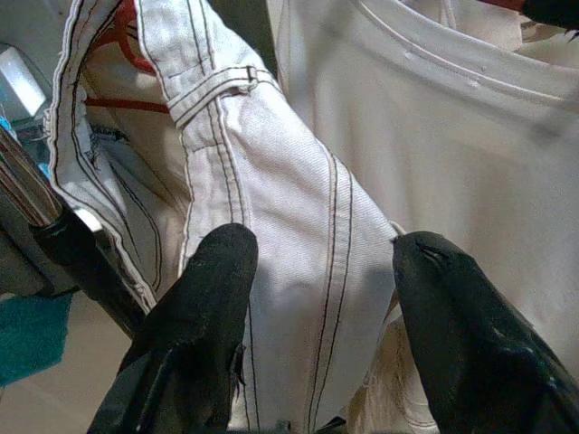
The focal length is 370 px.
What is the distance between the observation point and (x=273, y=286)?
0.133 metres

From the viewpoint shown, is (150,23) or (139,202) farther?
(139,202)

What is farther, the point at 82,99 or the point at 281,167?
the point at 82,99

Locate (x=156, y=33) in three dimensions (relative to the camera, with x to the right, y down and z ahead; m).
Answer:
(-0.057, -0.077, 0.153)

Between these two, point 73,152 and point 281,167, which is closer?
point 281,167

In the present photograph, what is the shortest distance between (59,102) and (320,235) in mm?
164

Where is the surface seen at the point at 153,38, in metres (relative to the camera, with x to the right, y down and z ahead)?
(-0.059, -0.075, 0.153)

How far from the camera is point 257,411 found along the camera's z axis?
0.146 m

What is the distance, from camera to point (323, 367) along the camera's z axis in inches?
5.69

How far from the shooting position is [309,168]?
0.126m

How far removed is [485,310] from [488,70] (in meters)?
0.234

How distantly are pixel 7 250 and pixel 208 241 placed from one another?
112.2cm

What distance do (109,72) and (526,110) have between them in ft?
0.867

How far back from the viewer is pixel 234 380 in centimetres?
7.9

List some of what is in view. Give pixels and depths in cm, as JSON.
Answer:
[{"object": "jeans", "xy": [289, 227], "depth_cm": 13.5}]

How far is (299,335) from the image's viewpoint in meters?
0.138

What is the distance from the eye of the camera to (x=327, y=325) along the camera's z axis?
13.6cm

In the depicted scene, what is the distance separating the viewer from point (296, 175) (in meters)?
0.129
